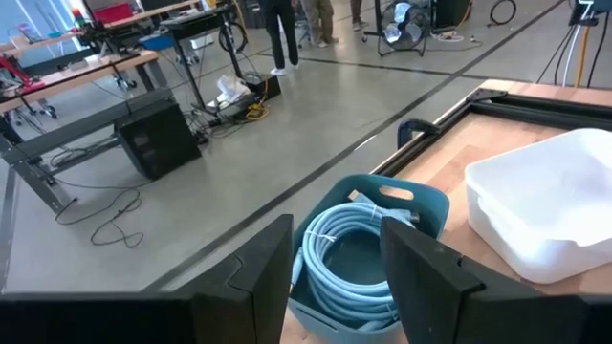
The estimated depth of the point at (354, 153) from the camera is 2.44 meters.
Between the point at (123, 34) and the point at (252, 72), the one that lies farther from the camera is the point at (252, 72).
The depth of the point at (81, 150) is 2.76 meters.
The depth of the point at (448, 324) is 0.06 meters.
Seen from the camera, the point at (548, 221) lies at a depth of 0.39 meters.
